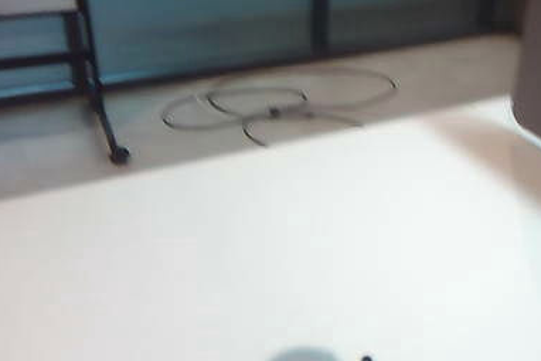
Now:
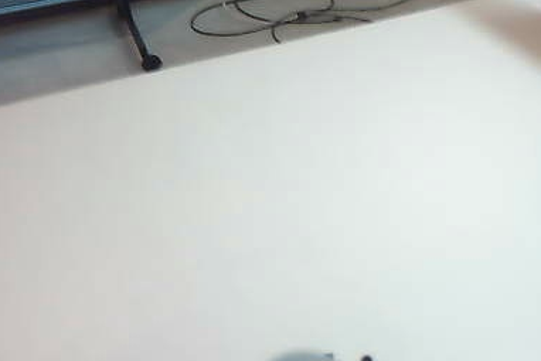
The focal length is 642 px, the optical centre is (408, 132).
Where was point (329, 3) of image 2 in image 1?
[302, 101]
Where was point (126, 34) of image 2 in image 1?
[96, 125]
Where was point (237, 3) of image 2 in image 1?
[210, 98]
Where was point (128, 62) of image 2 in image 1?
[96, 154]
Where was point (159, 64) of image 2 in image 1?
[127, 157]
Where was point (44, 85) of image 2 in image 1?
[8, 175]
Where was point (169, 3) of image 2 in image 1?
[143, 96]
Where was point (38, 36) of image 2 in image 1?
[7, 124]
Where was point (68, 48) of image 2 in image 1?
[37, 138]
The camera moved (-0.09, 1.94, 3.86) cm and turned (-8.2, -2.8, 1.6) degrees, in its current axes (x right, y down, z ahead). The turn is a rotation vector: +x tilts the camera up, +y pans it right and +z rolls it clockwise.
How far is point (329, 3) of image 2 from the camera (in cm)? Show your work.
Match in image 1: (302, 101)
Lens distortion: small
With the camera's turn undone = (302, 101) rotated by (8.2, 2.8, -1.6) degrees = (330, 11)
Shift in y = 11 - 3 = 8 px, too small to triangulate
Estimated depth ≈ 256.3 cm
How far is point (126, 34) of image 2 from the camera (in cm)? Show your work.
Match in image 1: (96, 125)
Lens distortion: small
With the camera's turn undone = (96, 125) rotated by (8.2, 2.8, -1.6) degrees = (129, 42)
Shift in y = 42 - 34 = 8 px, too small to triangulate
Estimated depth ≈ 233.3 cm
